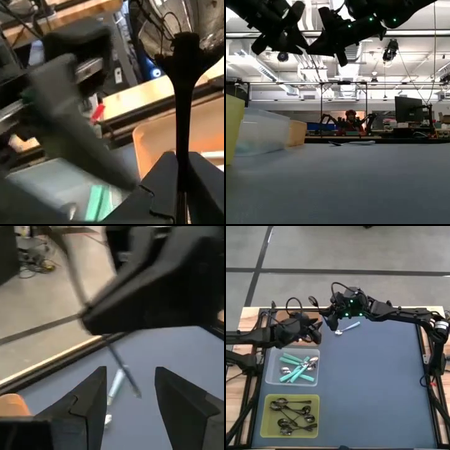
From where the picture was taken, the shiny silver spoon near <187, 14> is about 8.2 cm away.
Going straight from the point at <25, 161> to the shiny silver spoon near <187, 14> covers 53.0 cm.
From the lens, the point at <19, 82> is about 15.4 cm away.
Between the point at <10, 200> and the point at <56, 124>, the greater distance from the camera belongs to the point at <56, 124>.
Looking at the point at <25, 161> and the point at <142, 167>, the camera sits closer to the point at <142, 167>.
The point at <218, 48> has a depth from the camera of 8.3 cm.
Measured from the camera, the point at <180, 19> is 8.3 cm away.
